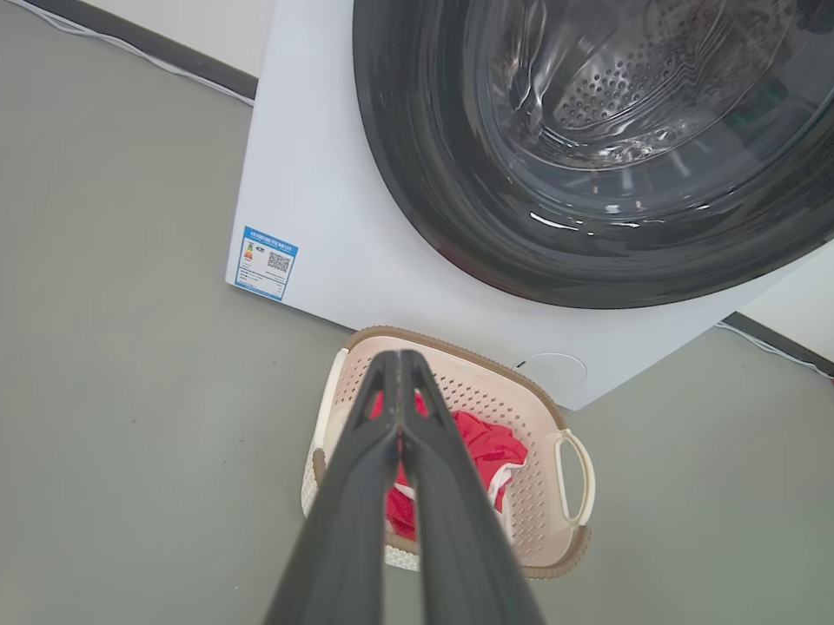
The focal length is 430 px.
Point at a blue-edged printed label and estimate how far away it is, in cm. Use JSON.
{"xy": [269, 254], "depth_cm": 59.8}
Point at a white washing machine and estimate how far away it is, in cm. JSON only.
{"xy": [551, 170], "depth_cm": 46.6}
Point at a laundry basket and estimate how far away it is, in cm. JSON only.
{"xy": [486, 391], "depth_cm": 58.1}
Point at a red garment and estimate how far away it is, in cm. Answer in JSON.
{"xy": [497, 452], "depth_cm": 53.6}
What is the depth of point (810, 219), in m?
0.404
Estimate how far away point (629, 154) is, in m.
0.456
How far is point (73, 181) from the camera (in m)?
0.619
